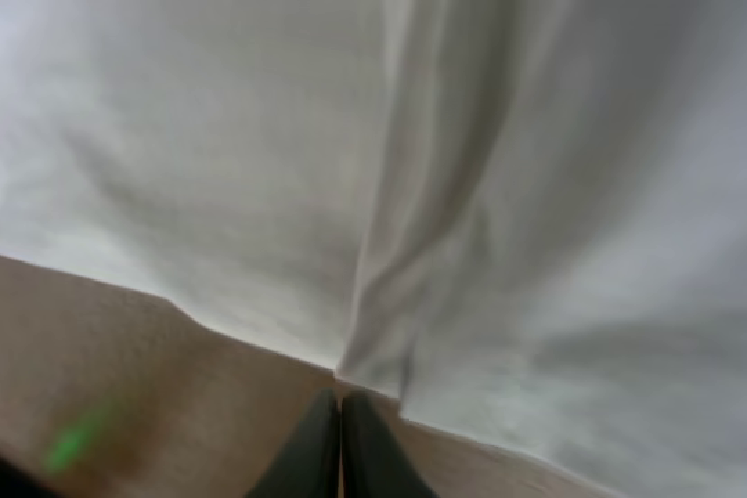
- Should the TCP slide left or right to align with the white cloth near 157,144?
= left
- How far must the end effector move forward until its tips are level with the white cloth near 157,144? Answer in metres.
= 0.047
